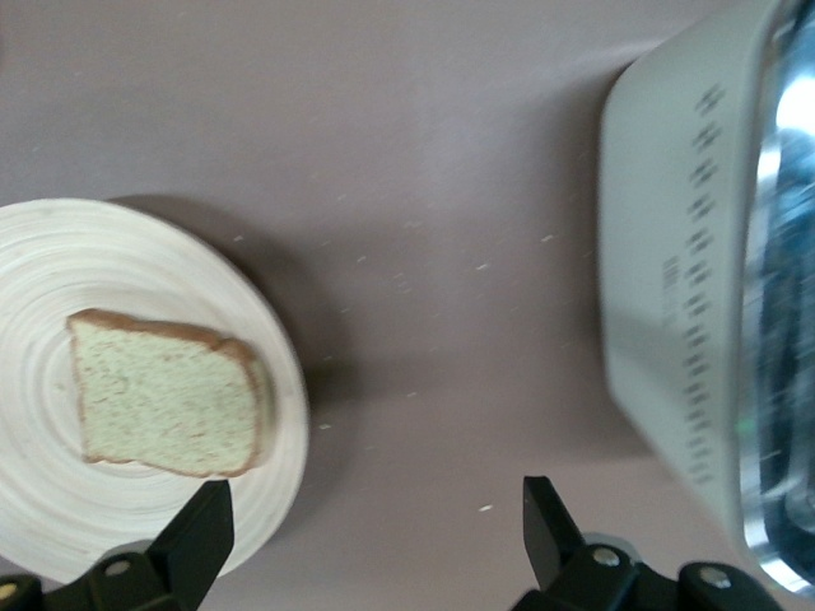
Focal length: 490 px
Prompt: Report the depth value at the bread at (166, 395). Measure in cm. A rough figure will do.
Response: approximately 34cm

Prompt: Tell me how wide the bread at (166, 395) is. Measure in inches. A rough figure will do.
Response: approximately 6in

